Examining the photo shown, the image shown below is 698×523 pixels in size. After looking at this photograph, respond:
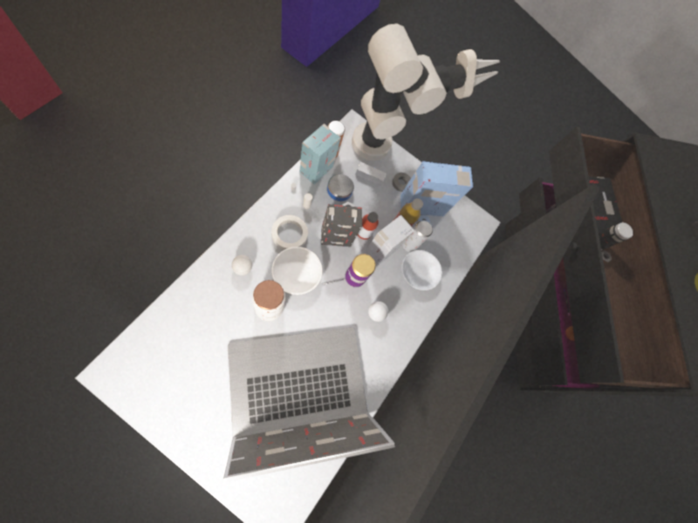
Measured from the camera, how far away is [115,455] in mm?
1425

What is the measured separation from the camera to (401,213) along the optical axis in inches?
42.86

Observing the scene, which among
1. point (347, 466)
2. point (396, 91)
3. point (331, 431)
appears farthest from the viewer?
point (347, 466)

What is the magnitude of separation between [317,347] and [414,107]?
0.729 metres

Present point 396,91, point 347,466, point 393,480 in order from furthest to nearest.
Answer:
point 347,466
point 396,91
point 393,480

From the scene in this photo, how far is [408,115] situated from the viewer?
7.260ft

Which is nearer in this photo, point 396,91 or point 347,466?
point 396,91

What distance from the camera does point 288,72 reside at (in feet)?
7.045

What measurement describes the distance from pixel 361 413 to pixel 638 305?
1.050 metres

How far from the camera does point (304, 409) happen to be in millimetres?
979

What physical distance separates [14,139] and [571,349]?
8.699 ft

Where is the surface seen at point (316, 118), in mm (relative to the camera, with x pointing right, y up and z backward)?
(-182, 800, -2084)

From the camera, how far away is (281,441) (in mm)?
869

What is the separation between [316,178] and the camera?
1174 millimetres

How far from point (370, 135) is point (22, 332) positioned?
5.136 ft

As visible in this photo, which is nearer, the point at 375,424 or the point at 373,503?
the point at 373,503

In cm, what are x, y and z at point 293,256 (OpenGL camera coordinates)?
(-16.4, 1.4, -110.7)

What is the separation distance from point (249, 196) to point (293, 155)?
0.336m

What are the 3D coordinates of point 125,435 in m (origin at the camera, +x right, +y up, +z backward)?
(-0.868, -0.675, -1.451)

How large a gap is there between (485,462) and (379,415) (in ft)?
2.547

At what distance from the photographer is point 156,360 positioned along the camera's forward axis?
96.2cm

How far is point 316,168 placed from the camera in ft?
3.682
